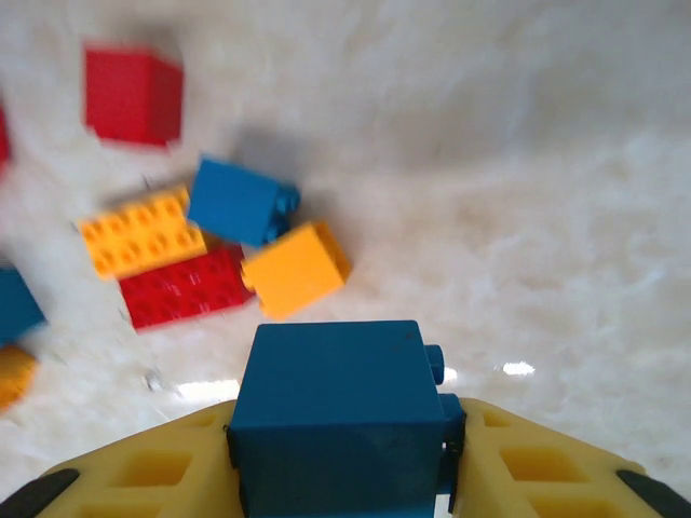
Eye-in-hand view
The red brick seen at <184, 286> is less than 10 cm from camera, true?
No
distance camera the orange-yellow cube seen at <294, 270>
19.3 cm
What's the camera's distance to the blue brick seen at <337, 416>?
7.6 cm
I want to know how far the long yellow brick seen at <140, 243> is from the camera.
21.2 cm
